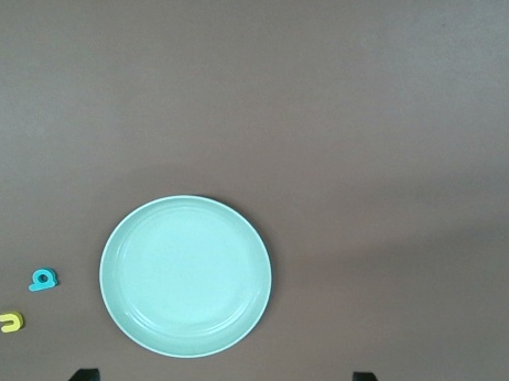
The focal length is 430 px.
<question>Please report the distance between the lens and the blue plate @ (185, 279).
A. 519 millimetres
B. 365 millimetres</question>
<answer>A</answer>
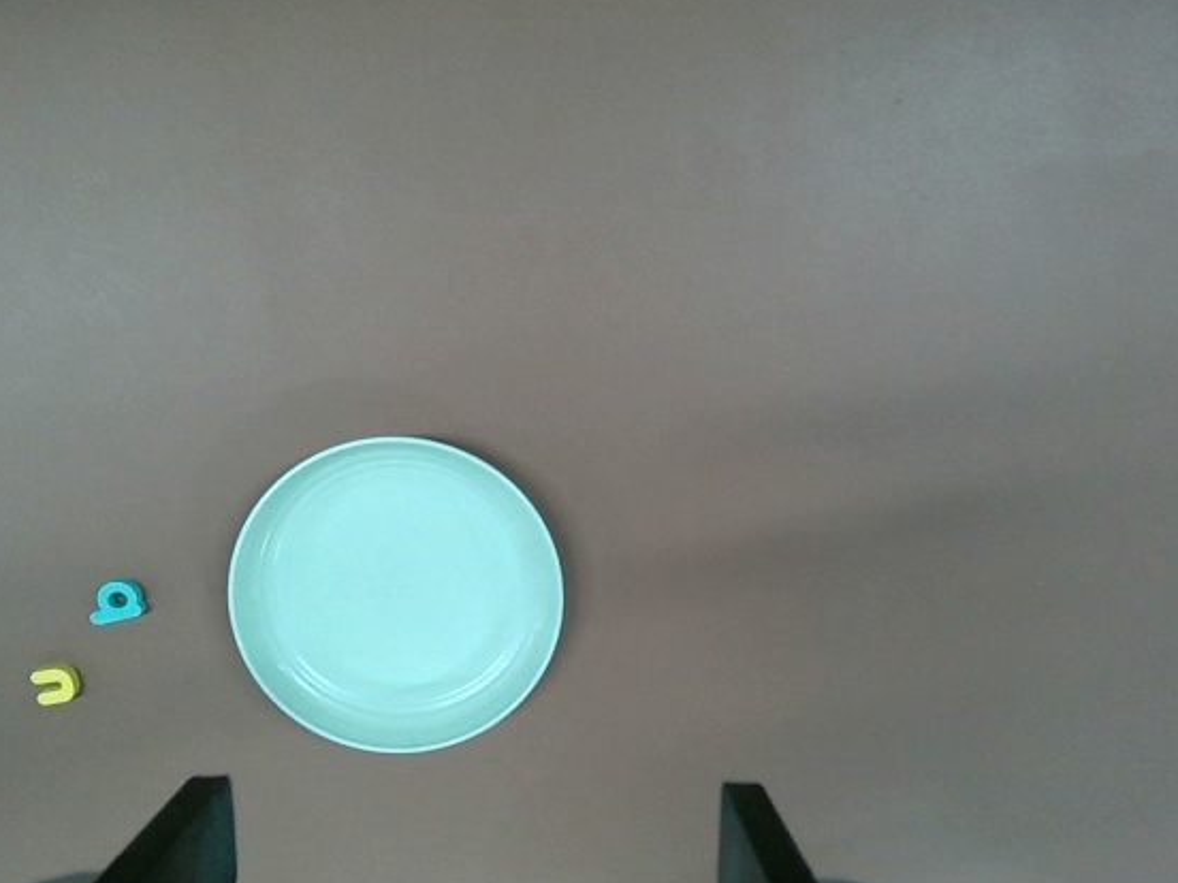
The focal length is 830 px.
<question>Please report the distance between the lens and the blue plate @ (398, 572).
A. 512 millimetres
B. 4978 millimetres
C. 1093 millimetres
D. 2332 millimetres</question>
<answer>A</answer>
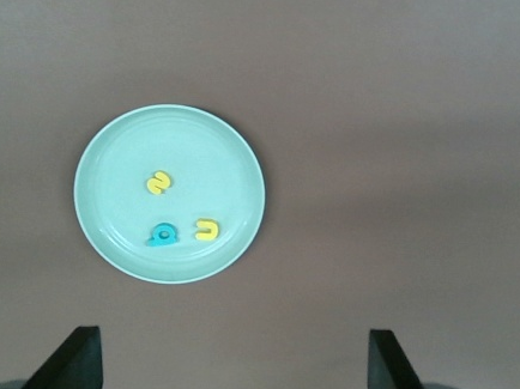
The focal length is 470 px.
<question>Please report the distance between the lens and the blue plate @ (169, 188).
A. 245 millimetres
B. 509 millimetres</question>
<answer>B</answer>
